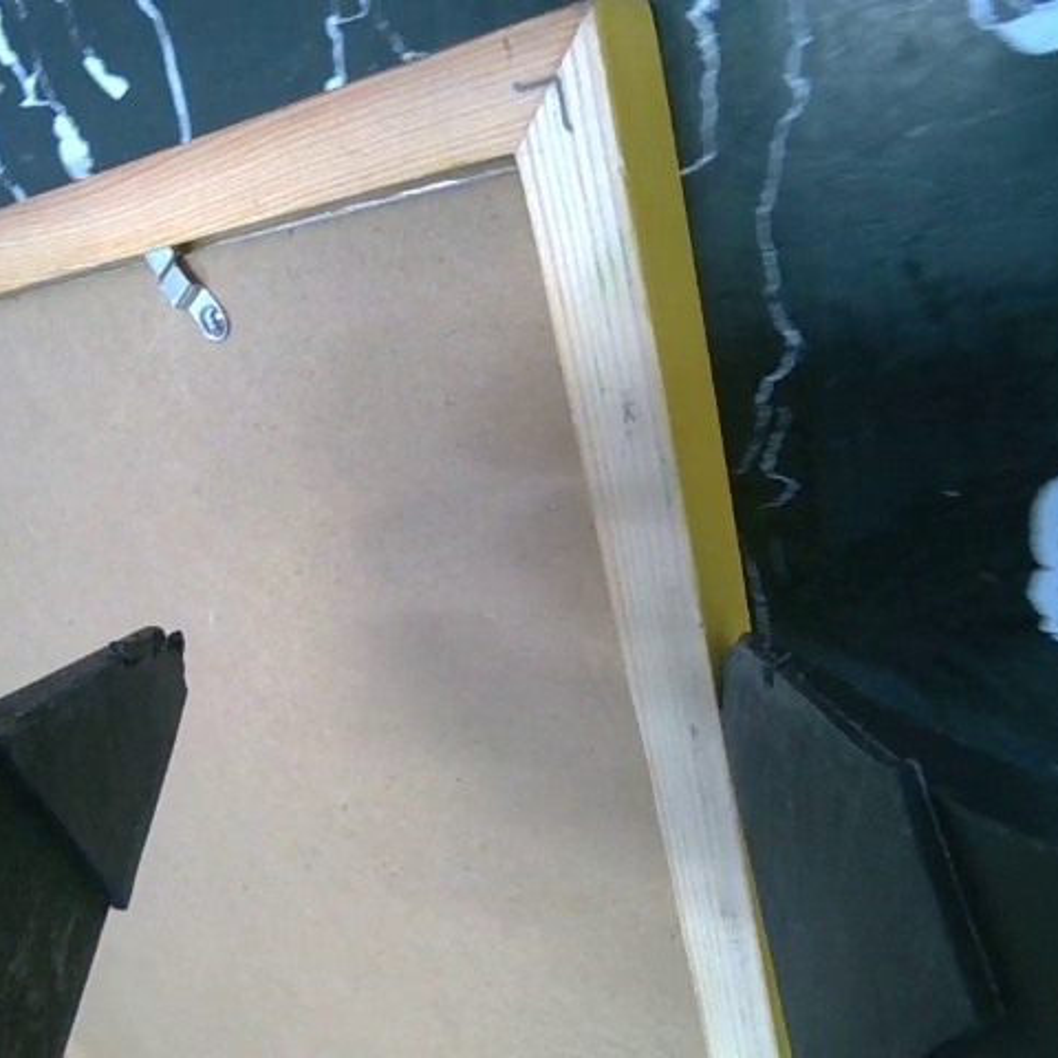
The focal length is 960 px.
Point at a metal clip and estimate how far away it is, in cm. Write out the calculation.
Position in the image: (184, 287)
Opposite edges: (151, 252), (224, 335)
Span in the image = sqrt((224 - 151)**2 + (335 - 252)**2) = 111 px
Physical span ~ 2.1 cm
Distance from the camera = focal length * physical span / span in the image = 960 * 2.1 / 111 = 18.2 cm
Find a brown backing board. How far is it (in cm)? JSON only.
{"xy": [34, 474], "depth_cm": 24.2}
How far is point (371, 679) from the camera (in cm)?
20.8
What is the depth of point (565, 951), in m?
0.212
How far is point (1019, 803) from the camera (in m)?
0.080
